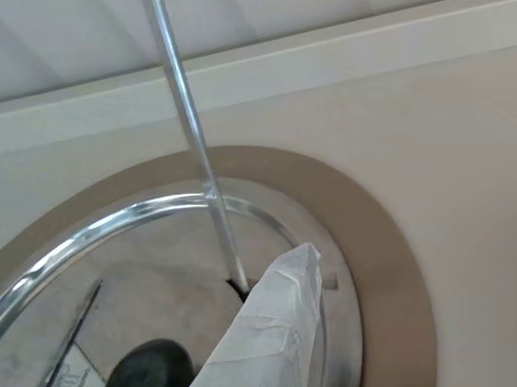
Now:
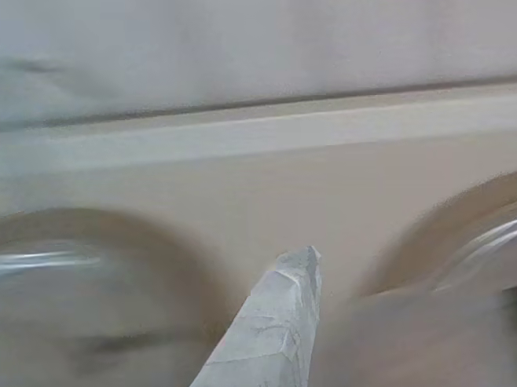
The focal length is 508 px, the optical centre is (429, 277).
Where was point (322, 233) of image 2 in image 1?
[455, 163]
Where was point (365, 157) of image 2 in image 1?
[498, 73]
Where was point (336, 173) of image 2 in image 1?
[464, 94]
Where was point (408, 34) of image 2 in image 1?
out of view
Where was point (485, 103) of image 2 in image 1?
out of view
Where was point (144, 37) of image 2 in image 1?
out of view
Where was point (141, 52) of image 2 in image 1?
out of view
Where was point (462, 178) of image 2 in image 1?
out of view
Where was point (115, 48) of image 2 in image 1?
out of view
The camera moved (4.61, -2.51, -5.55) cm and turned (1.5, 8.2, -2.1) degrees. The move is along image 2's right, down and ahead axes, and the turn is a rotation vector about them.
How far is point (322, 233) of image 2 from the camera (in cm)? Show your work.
In image 1: (455, 163)
Lens distortion: small
Without the rotation = (455, 163) rotated by (-1.5, -8.2, 2.1) degrees = (386, 176)
Shift in x = 386 - 322 = 64 px
Pixels from centre = 386 - 429 = -43 px
Depth = (focal length * move right - pixels from centre * move ahead) / shift = (508 * 4.61 - (-43) * (-5.55)) / 64 = (2341.88 - 238.65) / 64 = 2103.23 / 64 = 32.9 cm
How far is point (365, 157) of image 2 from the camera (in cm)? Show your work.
In image 1: (498, 73)
Lens distortion: small
Without the rotation = (498, 73) rotated by (-1.5, -8.2, 2.1) degrees = (432, 92)
Shift in x = 432 - 365 = 67 px
Pixels from centre = 432 - 429 = 3 px
Depth = (focal length * move right - pixels from centre * move ahead) / shift = (508 * 4.61 - 3 * (-5.55)) / 67 = (2341.88 - (-16.65)) / 67 = 2358.53 / 67 = 35.2 cm
